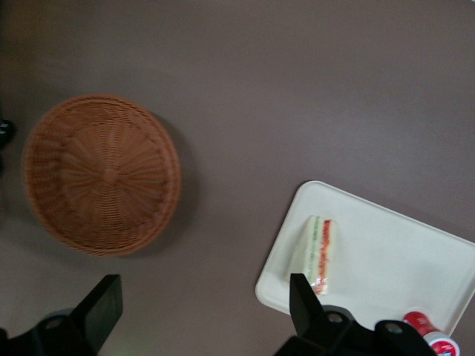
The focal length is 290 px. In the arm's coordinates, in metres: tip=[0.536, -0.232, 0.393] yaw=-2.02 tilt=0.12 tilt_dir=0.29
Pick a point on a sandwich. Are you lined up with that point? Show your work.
Sandwich: at (317, 248)
Spot straight below the gripper: (249, 193)
Offset right in the picture ≈ 0.128 m
Offset up in the picture ≈ -0.107 m
Picture right, in the arm's axes = (cos(yaw), sin(yaw)) = (cos(-2.02), sin(-2.02)) = (-0.434, -0.901)
Picture up, in the arm's axes = (-sin(yaw), cos(yaw)) = (0.901, -0.434)
Move = offset right × picture right + offset up × picture up = 0.128 × (-0.434, -0.901) + (-0.107) × (0.901, -0.434) = (-0.152, -0.069) m
Goal = tip + move = (0.536, -0.232) + (-0.152, -0.069) = (0.384, -0.301) m
Length of the move = √((-0.152)² + (-0.069)²) = 0.167 m
Lined up (within 0.02 m)? 0.167 ≥ 0.02, so no
